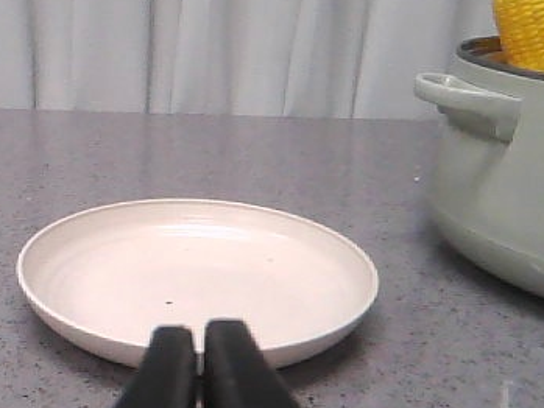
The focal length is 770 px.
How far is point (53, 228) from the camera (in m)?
0.46
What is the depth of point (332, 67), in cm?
89.3
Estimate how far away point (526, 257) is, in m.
0.42
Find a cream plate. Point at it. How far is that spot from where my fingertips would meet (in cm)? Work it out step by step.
Where the fingertips would meet: pixel (198, 369), depth ≈ 12.0 cm
Cream plate: pixel (114, 271), depth ≈ 44.2 cm
Forward = object depth - fingertip depth = 44.2 - 12.0 = 32.2 cm
Right of the fingertips ≈ -4.8 cm
Down from the fingertips ≈ 2.5 cm
Straight-line distance = sqrt(forward^2 + right^2 + down^2) = sqrt(32.2^2 + (-4.8)^2 + 2.5^2) = 32.7 cm
